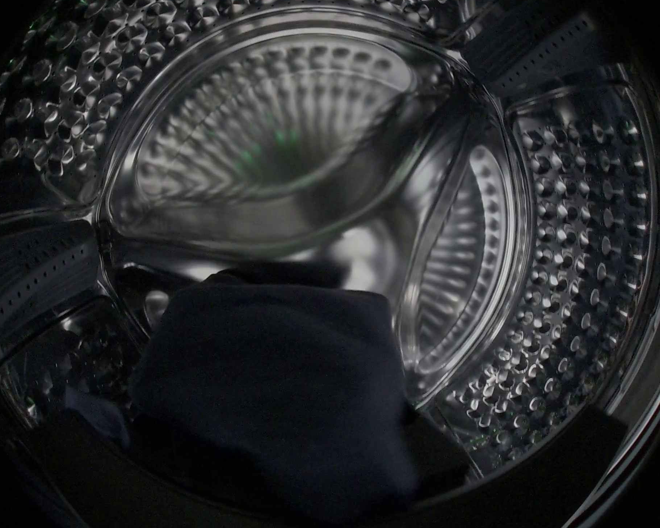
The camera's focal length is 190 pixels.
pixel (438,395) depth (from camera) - 0.207 m
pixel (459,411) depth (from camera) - 0.179 m
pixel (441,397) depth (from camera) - 0.204 m
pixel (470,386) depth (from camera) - 0.191 m
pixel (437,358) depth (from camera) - 0.210 m
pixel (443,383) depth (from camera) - 0.211 m
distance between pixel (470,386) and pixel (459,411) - 0.037 m
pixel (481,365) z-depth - 0.196 m
